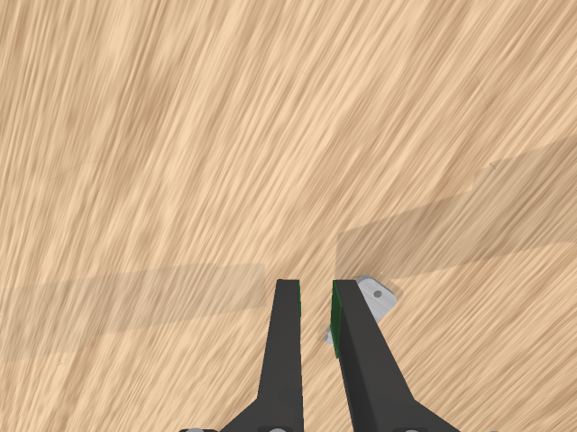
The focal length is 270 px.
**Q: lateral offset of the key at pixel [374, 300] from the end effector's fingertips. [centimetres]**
right: 3.1 cm

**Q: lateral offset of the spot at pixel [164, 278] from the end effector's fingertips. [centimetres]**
left: 7.1 cm

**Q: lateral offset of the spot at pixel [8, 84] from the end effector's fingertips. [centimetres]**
left: 12.1 cm

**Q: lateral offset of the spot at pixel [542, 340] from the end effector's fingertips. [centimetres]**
right: 12.2 cm

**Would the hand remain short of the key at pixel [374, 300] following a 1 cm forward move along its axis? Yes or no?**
yes

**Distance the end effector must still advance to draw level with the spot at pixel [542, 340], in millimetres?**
24 mm

